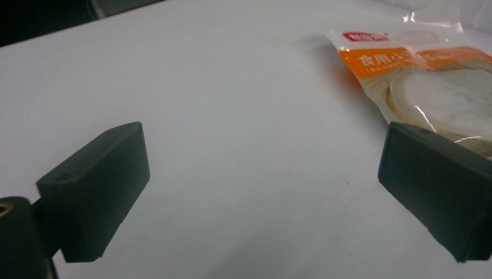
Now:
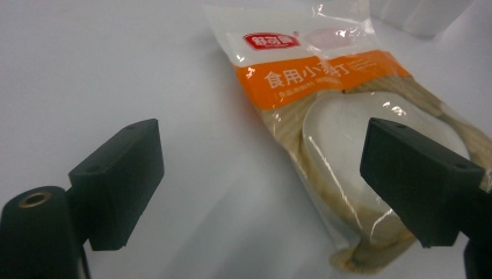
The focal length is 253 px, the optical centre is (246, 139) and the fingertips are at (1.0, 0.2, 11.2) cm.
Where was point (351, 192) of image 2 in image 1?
[436, 123]
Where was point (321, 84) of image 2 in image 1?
[407, 62]
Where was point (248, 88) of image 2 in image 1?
[347, 64]
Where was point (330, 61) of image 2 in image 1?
[417, 52]
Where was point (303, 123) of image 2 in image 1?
[390, 84]
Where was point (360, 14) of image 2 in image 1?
[450, 19]
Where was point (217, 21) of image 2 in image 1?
[321, 24]
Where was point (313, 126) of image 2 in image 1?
[400, 86]
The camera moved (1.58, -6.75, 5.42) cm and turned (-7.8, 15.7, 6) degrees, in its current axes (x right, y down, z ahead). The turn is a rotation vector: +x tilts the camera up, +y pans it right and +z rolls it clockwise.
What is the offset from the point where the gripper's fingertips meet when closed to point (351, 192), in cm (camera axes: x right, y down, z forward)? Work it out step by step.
In image 1: (436, 123)
Lens distortion: small
With the camera's turn undone = (436, 123) rotated by (7.8, -15.7, -6) degrees = (343, 78)
Disparity in y = 78 - 192 = -114 px
Pixels from centre = 78 - 139 = -61 px
Depth = (focal length * move down - pixels from centre * move ahead) / disparity = (253 * (-6.75) - (-61) * 5.42) / (-114) = (-1707.75 - (-330.62)) / (-114) = -1377.13 / (-114) = 12.1 cm
Right of the camera = (x - centre x) * depth / focal length = (351 - 246) * 12.1 / 253 = 5.0 cm
Down from the camera = (y - centre y) * depth / focal length = (192 - 139) * 12.1 / 253 = 2.5 cm
Offset = (right, down, depth) - fingertips = (5.0, 2.5, 12.1) - (1.0, 0.2, 11.2) = (4.0, 2.3, 0.9) cm
Between the fingers? no
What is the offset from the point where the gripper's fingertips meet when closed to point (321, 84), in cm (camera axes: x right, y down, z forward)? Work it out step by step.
In image 1: (407, 62)
Lens distortion: small
With the camera's turn undone = (407, 62) rotated by (7.8, -15.7, -6) degrees = (318, 22)
Disparity in y = 22 - 84 = -62 px
Pixels from centre = 22 - 139 = -117 px
Depth = (focal length * move down - pixels from centre * move ahead) / disparity = (253 * (-6.75) - (-117) * 5.42) / (-62) = (-1707.75 - (-634.14)) / (-62) = -1073.61 / (-62) = 17.3 cm
Right of the camera = (x - centre x) * depth / focal length = (321 - 246) * 17.3 / 253 = 5.1 cm
Down from the camera = (y - centre y) * depth / focal length = (84 - 139) * 17.3 / 253 = -3.8 cm
Offset = (right, down, depth) - fingertips = (5.1, -3.8, 17.3) - (1.0, 0.2, 11.2) = (4.1, -4.0, 6.1) cm
Between the fingers? no
